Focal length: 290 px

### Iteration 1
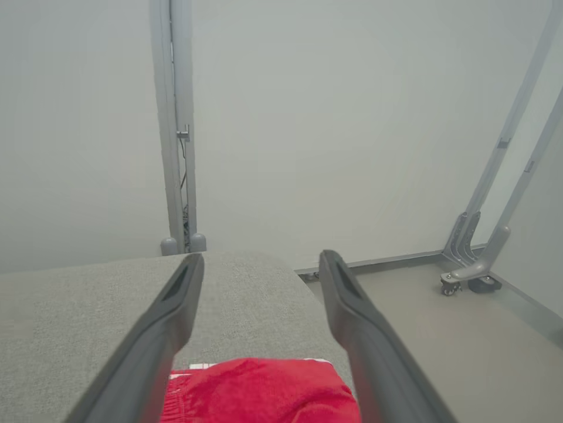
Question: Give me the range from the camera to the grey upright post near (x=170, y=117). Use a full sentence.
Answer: The estimated depth of the grey upright post near (x=170, y=117) from the camera is 0.582 meters.

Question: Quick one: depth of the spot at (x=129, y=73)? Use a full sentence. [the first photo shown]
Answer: The distance from the camera to the spot at (x=129, y=73) is 0.525 meters.

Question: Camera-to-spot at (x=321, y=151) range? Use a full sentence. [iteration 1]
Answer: The spot at (x=321, y=151) is at a depth of 0.744 meters.


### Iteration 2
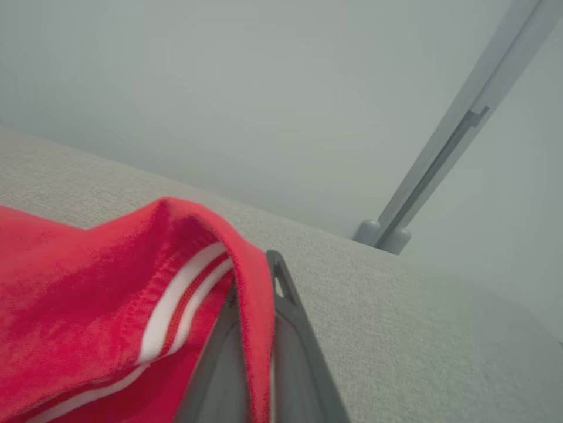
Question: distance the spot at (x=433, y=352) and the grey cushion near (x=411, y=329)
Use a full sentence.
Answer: The straight-line distance between the spot at (x=433, y=352) and the grey cushion near (x=411, y=329) is 0.022 meters.

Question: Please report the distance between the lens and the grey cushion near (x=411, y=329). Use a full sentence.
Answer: The z-distance from the camera to the grey cushion near (x=411, y=329) is 0.237 meters.

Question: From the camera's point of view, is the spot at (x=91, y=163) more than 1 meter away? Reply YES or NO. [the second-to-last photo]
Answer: NO

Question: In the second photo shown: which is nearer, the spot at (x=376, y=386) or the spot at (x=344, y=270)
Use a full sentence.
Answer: In the depth comparison of the spot at (x=376, y=386) and the spot at (x=344, y=270), the closer one is the spot at (x=376, y=386).

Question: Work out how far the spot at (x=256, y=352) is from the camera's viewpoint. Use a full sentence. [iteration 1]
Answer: The estimated depth of the spot at (x=256, y=352) from the camera is 0.269 meters.

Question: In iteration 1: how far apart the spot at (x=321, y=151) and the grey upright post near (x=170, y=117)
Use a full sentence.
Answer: From the spot at (x=321, y=151) to the grey upright post near (x=170, y=117) it is 0.366 meters.

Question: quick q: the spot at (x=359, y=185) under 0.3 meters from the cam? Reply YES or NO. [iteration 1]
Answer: NO

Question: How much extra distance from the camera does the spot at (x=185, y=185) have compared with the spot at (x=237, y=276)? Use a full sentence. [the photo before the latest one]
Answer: Relative to the spot at (x=237, y=276), the spot at (x=185, y=185) is further back by 0.276 meters.

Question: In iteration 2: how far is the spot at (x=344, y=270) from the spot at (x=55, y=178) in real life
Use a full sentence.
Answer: The segment joining the spot at (x=55, y=178) and the spot at (x=344, y=270) has a length of 0.279 meters.

